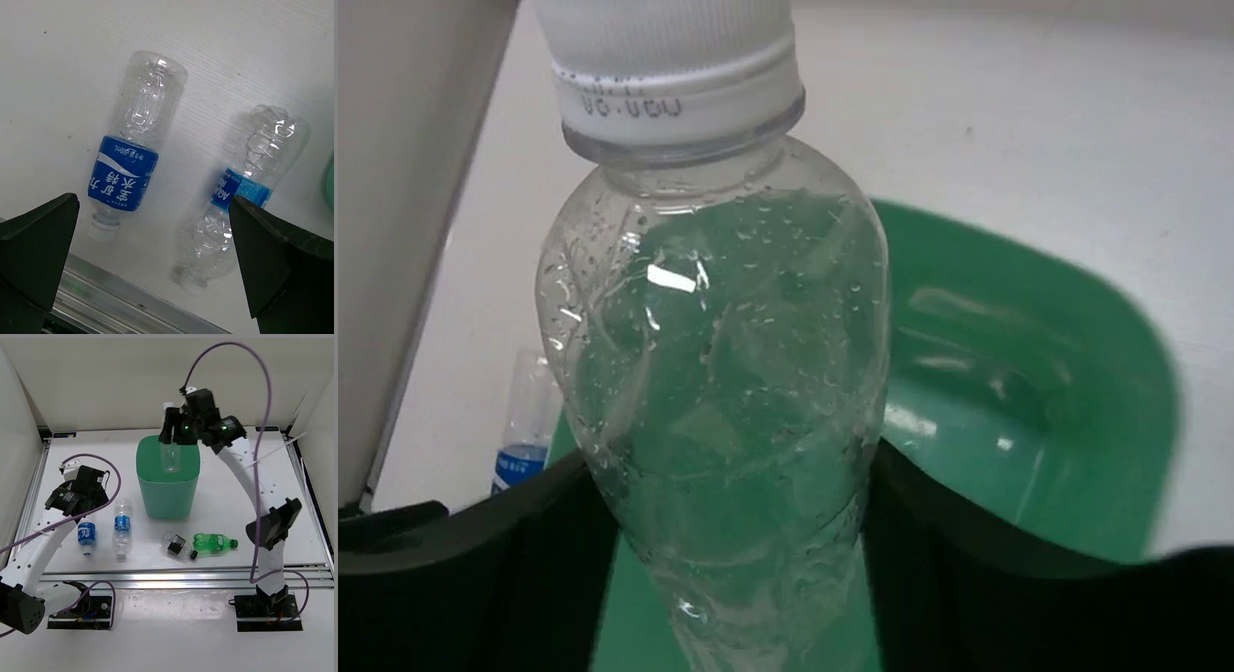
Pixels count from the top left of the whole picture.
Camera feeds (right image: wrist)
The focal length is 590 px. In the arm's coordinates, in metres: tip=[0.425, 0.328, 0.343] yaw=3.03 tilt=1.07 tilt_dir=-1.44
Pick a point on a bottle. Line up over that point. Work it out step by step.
Bottle: at (715, 451)
Spot straight below the gripper: (744, 434)
Error right in the image: about 0.007 m, ignoring height (the point only appears left of the landing spot because of the viewpoint)
Error up in the image: about -0.003 m
Image right, in the arm's axes = (cos(yaw), sin(yaw)) = (cos(3.03), sin(3.03)) = (-0.994, 0.111)
Image up, in the arm's axes = (-sin(yaw), cos(yaw)) = (-0.111, -0.994)
Move = error right * image right + error up * image up = 0.007 * (-0.994, 0.111) + (-0.003) * (-0.111, -0.994) = (-0.007, 0.004) m
Goal = tip + move = (0.425, 0.328) + (-0.007, 0.004) = (0.418, 0.332) m
Distance to move = sqrt((-0.007)^2 + 0.004^2) = 0.008 m
Lined up to begin with (within 0.02 m)? 0.008 < 0.02, so yes
